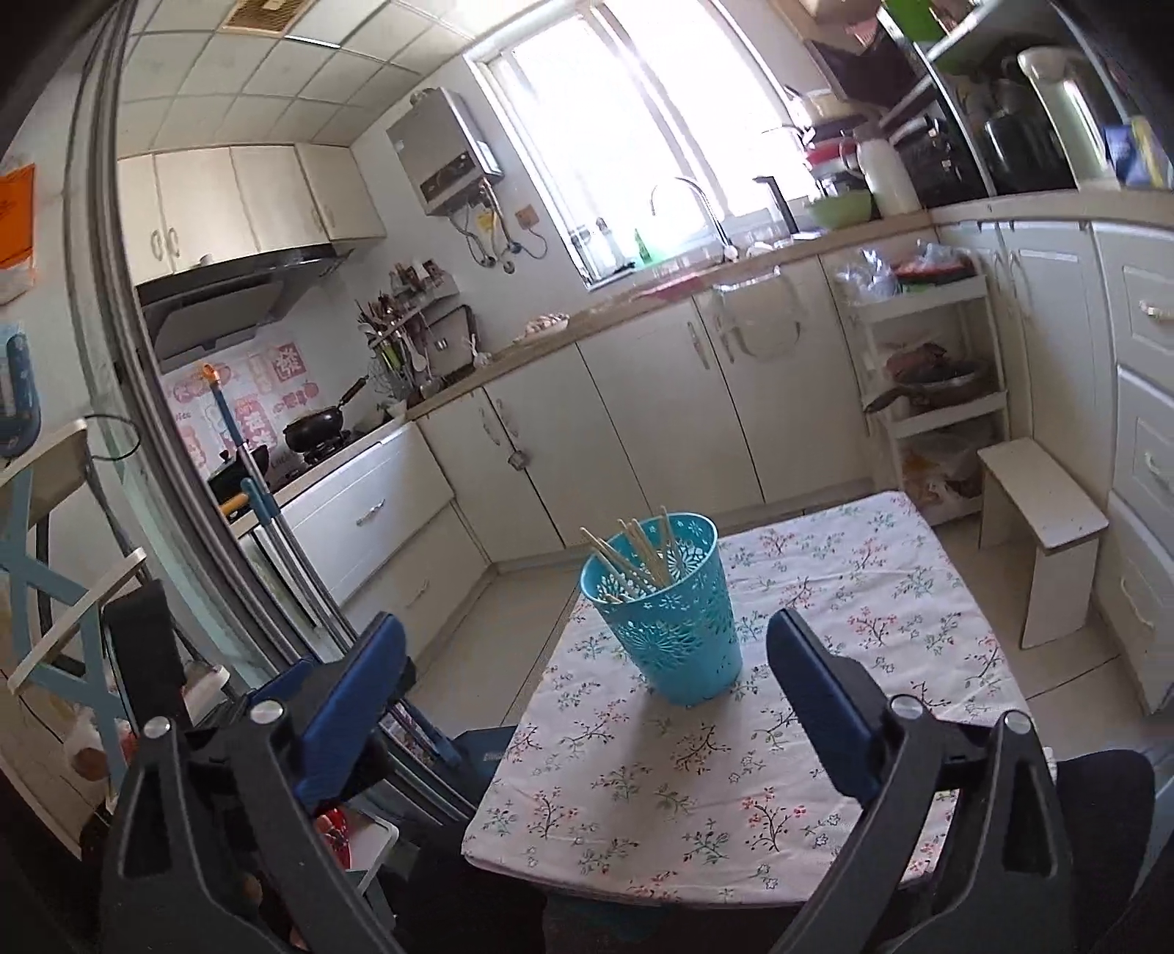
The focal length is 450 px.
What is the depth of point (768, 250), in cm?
99.3
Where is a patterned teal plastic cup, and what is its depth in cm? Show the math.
Pixel: (679, 634)
Edge pixels: (620, 643), (727, 587)
Apparent size = √((727 − 620)² + (643 − 587)²) = 121 px
Physical size ≈ 10.7 cm
Depth = focal length × physical size / apparent size = 450 × 10.7 / 121 = 39.8 cm
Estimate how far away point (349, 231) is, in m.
1.580
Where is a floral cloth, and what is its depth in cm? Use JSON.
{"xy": [617, 789], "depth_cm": 34.5}
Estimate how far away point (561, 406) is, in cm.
139.3
